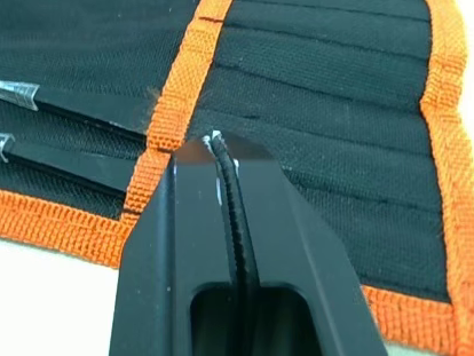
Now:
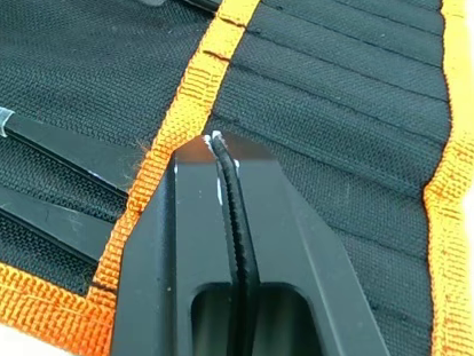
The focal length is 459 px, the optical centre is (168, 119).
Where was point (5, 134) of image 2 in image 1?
[35, 107]
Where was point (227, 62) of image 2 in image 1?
[221, 22]
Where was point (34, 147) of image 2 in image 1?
[63, 117]
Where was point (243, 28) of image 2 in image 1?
out of view
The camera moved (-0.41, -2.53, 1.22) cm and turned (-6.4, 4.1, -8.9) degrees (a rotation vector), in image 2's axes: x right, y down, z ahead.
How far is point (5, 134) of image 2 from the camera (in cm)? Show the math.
Match in image 1: (35, 107)
Lens distortion: small
Without the rotation = (35, 107) rotated by (6.4, -4.1, 8.9) degrees = (5, 31)
Parallax in y = 31 − 134 = -103 px
Pixels from centre = 31 − 119 = -88 px
Depth = (focal length × move down − pixels from centre × move ahead) ÷ parallax = (459 × (-2.53) − (-88) × 1.22) ÷ (-103) = (-1161.27 − (-107.36)) ÷ (-103) = -1053.91 ÷ (-103) = 10.2 cm
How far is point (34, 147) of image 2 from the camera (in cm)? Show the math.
Match in image 1: (63, 117)
Lens distortion: small
Without the rotation = (63, 117) rotated by (6.4, -4.1, 8.9) degrees = (32, 46)
Parallax in y = 46 − 147 = -101 px
Pixels from centre = 46 − 119 = -73 px
Depth = (focal length × move down − pixels from centre × move ahead) ÷ parallax = (459 × (-2.53) − (-73) × 1.22) ÷ (-101) = (-1161.27 − (-89.06)) ÷ (-101) = -1072.21 ÷ (-101) = 10.6 cm
